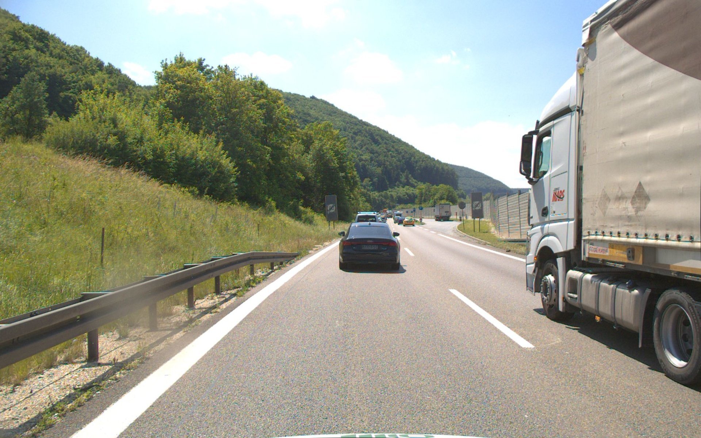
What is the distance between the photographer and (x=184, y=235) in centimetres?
2201

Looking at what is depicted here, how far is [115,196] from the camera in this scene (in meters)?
20.6

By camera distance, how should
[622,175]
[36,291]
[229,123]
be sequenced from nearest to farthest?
[622,175] < [36,291] < [229,123]

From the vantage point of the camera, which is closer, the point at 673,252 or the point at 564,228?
the point at 673,252

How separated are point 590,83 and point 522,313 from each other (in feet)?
12.5

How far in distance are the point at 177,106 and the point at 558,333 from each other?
4895 cm

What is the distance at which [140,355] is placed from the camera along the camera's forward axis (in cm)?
666

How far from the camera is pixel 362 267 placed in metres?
18.6

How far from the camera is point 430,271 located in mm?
17490

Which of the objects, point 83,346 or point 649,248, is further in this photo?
point 83,346

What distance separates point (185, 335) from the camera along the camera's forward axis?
7.76 m

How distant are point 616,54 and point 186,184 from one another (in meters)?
37.0

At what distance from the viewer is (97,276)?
36.3ft

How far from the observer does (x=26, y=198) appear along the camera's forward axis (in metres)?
14.9

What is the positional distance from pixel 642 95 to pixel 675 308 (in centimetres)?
223

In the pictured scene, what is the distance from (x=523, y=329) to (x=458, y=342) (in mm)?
1538

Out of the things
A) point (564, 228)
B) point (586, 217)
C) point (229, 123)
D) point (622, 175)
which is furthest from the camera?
point (229, 123)

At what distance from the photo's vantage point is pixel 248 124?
52.0 meters

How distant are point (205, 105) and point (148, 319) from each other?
45.6 meters

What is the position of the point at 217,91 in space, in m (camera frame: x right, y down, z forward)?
(-12.43, -10.58, 52.90)

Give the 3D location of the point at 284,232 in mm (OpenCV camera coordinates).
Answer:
(-4906, 1106, 40295)

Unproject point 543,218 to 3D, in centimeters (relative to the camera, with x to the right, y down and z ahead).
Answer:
(312, 4, 979)

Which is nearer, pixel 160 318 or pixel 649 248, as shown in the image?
pixel 649 248
